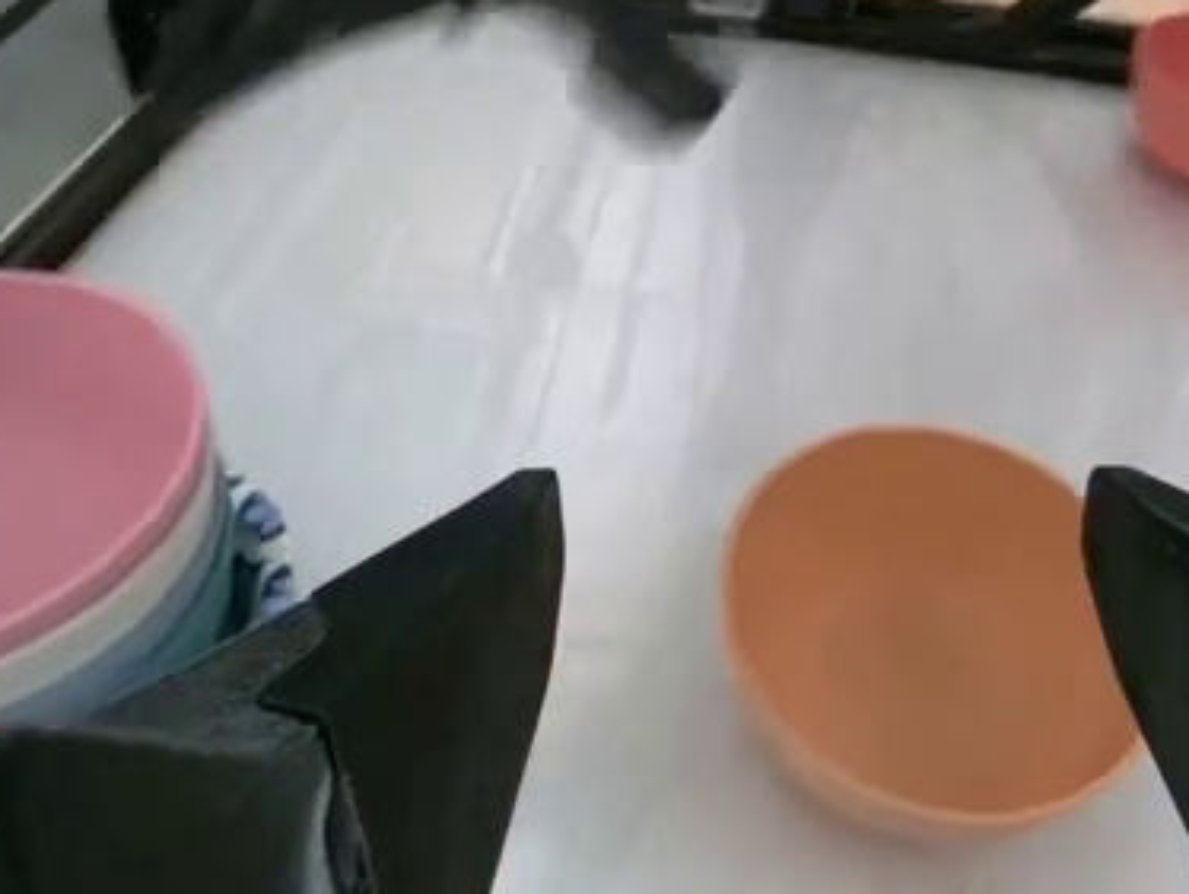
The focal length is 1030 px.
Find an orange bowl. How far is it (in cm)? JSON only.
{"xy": [914, 621], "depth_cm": 41.6}
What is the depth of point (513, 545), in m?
0.088
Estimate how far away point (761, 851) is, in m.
0.359
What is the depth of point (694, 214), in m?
0.630
